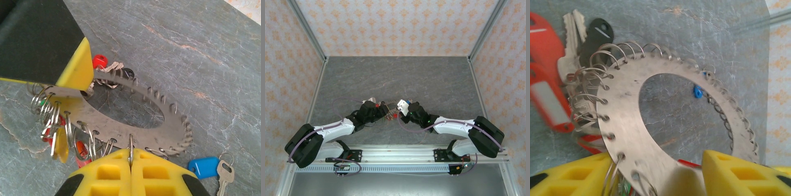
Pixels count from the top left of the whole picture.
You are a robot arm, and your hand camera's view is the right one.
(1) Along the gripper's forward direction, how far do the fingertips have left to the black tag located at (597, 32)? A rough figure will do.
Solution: Roughly 7 centimeters.
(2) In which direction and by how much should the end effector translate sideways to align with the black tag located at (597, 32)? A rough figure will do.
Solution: Left 5 centimeters.
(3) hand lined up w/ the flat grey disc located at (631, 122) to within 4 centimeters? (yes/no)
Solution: Yes.
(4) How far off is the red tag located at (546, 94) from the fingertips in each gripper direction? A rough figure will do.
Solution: Left 8 centimeters, up 3 centimeters and forward 3 centimeters.
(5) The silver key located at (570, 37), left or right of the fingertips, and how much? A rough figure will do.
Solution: Left 7 centimeters.
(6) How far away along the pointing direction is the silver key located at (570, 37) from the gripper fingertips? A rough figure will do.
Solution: Roughly 6 centimeters.
